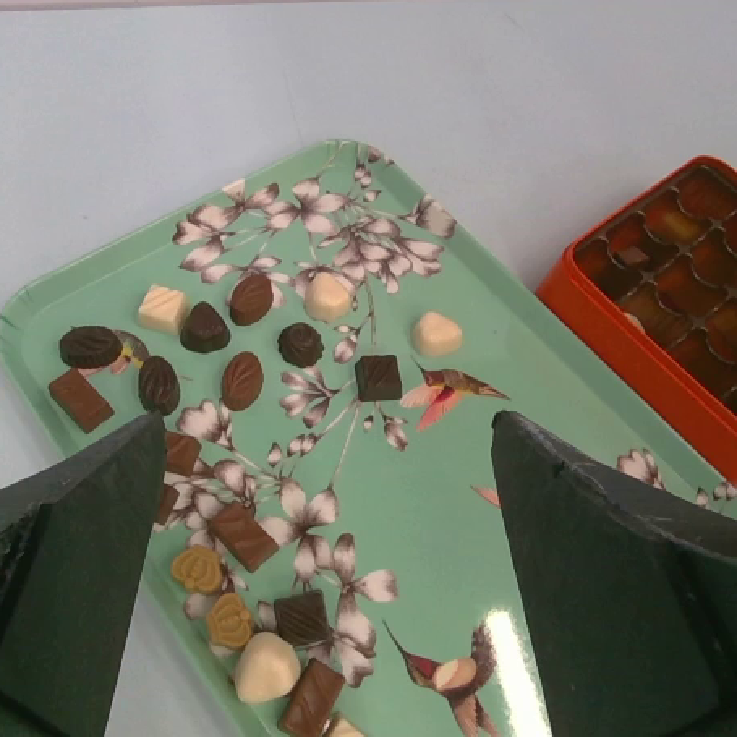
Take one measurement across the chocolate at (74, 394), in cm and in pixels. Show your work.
Actual size ~ 3.7 cm
Edges: (58, 377), (100, 422)
Size in the image = sqrt((100 - 58)**2 + (422 - 377)**2) = 62 px
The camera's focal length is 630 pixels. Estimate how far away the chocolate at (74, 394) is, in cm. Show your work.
Distance = focal length * actual size / size in the image = 630 * 3.7 / 62 = 37.6 cm
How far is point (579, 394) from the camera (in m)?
0.42
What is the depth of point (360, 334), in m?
0.42
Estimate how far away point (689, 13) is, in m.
0.68
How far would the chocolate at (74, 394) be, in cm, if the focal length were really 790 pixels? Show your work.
Distance = focal length * actual size / size in the image = 790 * 3.7 / 62 = 47.1 cm
